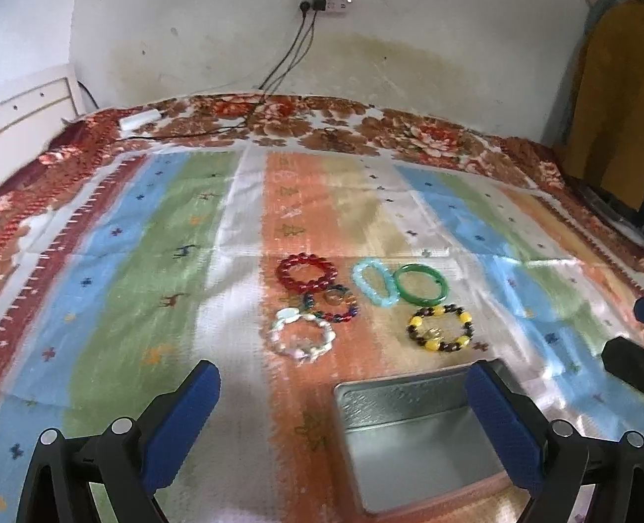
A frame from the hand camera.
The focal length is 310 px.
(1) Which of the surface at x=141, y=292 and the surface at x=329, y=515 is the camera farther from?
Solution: The more distant is the surface at x=141, y=292.
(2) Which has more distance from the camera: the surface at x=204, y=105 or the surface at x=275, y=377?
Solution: That's the surface at x=204, y=105.
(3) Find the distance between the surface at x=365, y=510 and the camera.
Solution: The depth is 112 mm.
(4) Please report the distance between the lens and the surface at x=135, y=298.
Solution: Approximately 294 mm.
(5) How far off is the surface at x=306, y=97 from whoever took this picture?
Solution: Depth: 964 mm.
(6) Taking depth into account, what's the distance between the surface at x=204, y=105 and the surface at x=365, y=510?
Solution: Just about 1103 mm.
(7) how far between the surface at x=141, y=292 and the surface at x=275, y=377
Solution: They're about 187 mm apart.
